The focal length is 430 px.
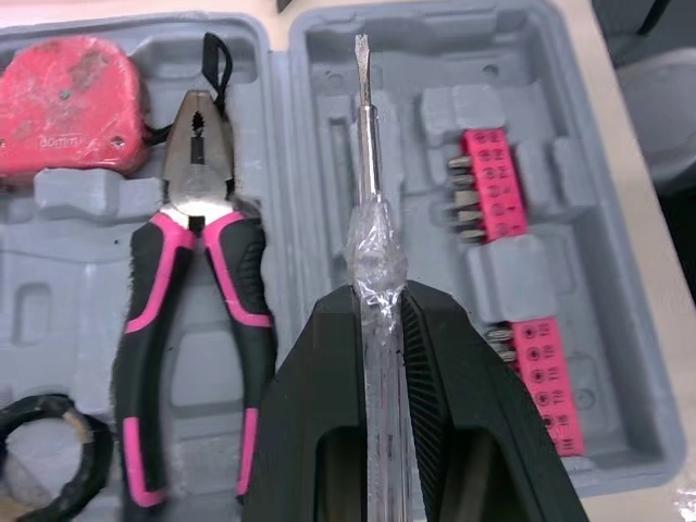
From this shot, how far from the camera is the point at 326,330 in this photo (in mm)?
77

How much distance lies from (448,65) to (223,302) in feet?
0.480

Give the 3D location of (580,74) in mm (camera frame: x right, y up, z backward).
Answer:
(98, 77, -176)

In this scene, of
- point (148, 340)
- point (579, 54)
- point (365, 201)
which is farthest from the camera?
point (579, 54)

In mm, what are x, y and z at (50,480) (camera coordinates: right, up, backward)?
(-101, -76, -145)

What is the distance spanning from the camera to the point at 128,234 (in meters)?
0.169

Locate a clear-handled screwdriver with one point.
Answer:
[365, 121]

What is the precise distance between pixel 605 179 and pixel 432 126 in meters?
0.070

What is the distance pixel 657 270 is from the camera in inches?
7.20

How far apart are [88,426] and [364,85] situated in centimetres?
14.3

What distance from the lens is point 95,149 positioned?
164 mm

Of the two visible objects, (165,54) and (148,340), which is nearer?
(148,340)

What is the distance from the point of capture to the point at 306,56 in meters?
0.178

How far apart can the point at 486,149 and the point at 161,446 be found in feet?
0.538

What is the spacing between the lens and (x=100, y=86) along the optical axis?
0.558 feet

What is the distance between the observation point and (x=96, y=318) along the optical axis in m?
0.152

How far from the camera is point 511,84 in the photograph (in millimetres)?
196

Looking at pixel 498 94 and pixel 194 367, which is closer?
pixel 194 367
